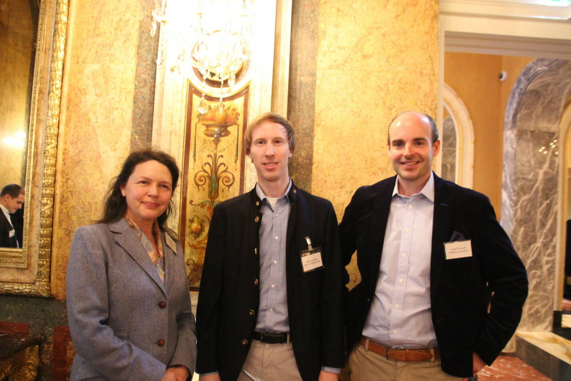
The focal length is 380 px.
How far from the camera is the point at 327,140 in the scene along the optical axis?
247 centimetres

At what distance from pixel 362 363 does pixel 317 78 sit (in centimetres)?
169

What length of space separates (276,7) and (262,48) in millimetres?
290

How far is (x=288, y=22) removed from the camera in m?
2.46

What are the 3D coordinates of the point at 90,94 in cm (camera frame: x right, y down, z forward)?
(-129, -63, 253)

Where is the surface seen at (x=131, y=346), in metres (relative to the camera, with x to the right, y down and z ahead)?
(-0.59, 0.60, 1.47)

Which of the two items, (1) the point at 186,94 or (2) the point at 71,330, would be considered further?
(1) the point at 186,94

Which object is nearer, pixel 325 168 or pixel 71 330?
pixel 71 330

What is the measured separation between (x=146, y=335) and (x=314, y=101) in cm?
167

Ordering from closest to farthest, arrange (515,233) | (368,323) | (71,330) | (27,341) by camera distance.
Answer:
(71,330) → (368,323) → (27,341) → (515,233)

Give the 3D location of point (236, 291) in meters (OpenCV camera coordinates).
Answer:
(-0.21, 0.44, 1.67)

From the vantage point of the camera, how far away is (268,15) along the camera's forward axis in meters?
2.45

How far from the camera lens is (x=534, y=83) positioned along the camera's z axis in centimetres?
513

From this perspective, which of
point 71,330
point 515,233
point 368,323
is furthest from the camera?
point 515,233

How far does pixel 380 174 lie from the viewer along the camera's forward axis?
2466mm

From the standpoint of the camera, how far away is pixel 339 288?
169 centimetres

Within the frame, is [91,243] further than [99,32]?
No

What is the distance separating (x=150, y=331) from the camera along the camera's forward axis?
1.52 m

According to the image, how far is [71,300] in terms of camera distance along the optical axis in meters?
1.42

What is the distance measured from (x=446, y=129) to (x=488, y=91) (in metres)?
1.14

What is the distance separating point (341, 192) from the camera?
97.0 inches

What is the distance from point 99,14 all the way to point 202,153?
1.17 m

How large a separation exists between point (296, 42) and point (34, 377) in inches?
108
